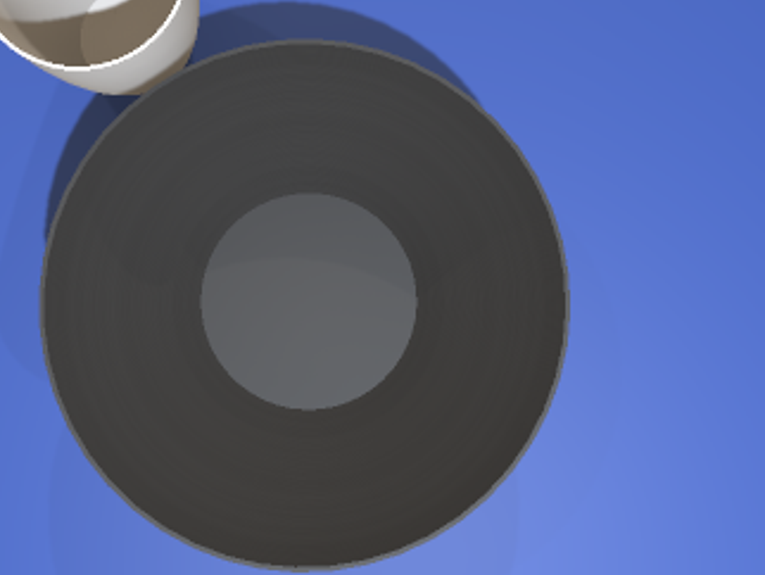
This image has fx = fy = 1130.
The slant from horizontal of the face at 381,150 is 57°.
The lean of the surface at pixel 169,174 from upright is 32°.
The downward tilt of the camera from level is 87°.
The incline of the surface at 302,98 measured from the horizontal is 59°.
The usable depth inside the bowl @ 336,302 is 68 millimetres.
